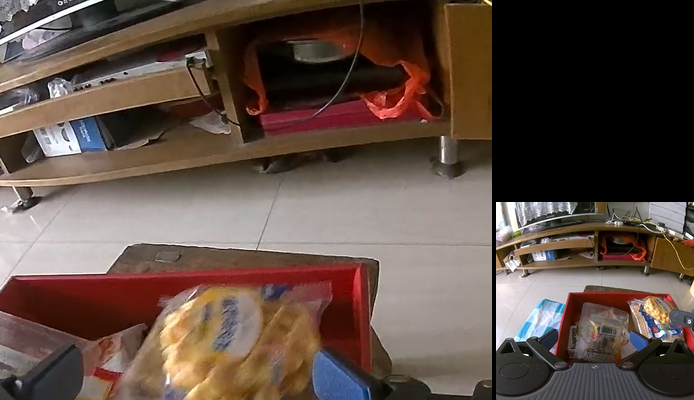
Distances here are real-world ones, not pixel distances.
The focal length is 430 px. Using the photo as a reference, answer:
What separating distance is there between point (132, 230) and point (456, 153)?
2.257 feet

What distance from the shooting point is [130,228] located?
0.924m

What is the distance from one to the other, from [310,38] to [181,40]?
24.4 cm

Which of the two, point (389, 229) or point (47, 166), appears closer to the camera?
point (389, 229)

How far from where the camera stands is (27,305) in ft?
1.060

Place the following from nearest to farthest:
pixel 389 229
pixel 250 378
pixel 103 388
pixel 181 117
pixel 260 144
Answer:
pixel 250 378
pixel 103 388
pixel 389 229
pixel 260 144
pixel 181 117

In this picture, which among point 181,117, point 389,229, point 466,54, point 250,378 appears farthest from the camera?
point 181,117

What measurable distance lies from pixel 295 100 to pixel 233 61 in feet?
0.443

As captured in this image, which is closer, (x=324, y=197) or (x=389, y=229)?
(x=389, y=229)

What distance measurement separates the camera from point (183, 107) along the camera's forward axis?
100.5 cm

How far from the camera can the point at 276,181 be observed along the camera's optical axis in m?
0.928

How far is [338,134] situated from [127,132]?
0.508 metres

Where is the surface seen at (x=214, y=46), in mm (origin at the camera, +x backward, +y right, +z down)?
(-736, -50, -271)

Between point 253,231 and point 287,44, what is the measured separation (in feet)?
1.181

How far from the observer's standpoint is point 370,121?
751mm

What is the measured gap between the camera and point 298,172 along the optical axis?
934 millimetres

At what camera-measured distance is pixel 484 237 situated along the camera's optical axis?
65.6cm

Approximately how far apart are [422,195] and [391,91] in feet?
0.662

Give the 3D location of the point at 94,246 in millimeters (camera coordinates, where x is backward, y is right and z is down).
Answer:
(-904, -328, 97)

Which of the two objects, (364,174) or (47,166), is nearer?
(364,174)

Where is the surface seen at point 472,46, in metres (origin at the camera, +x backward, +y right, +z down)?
(-0.580, 0.354, -0.245)

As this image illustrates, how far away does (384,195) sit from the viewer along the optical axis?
80.8cm

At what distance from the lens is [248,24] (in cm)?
77.9
